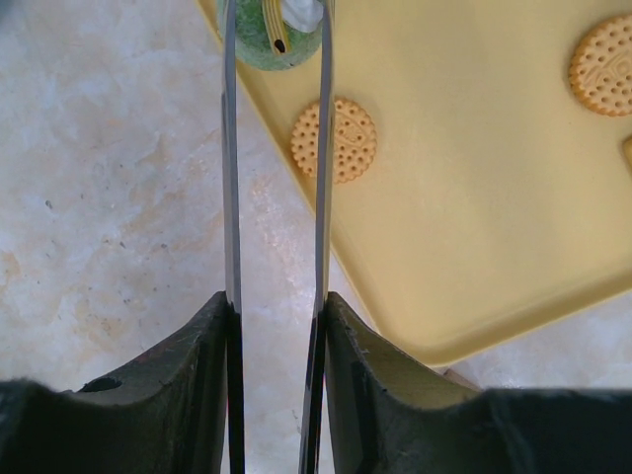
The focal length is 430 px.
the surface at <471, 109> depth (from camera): 24 cm.
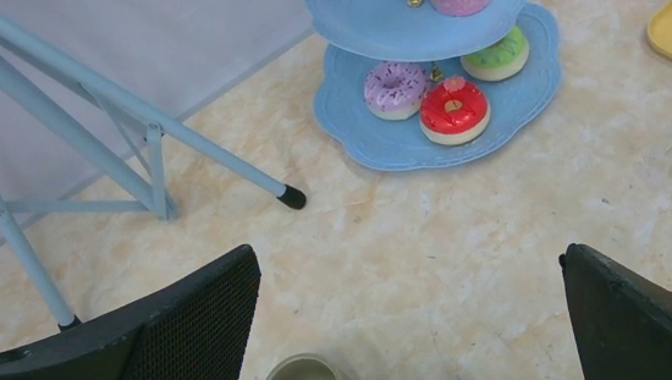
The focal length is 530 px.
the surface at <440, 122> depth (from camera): 49 cm.
